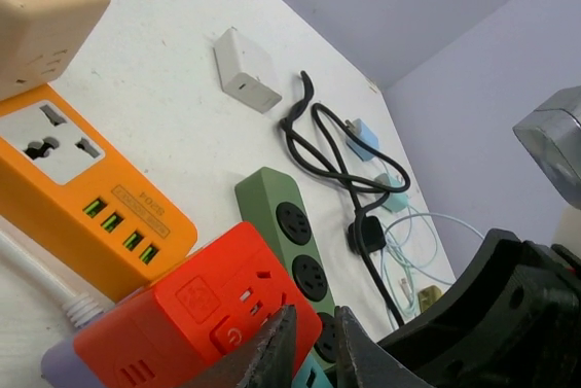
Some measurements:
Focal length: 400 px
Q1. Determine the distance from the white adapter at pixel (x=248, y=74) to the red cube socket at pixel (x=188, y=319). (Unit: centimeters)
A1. My estimate is 28.8 cm.

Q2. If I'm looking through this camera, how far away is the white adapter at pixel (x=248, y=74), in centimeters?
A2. 35.3 cm.

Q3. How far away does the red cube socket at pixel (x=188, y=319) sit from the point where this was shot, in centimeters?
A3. Close to 12.9 cm.

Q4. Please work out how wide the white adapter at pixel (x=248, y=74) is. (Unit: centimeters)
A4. Around 7.8 cm across.

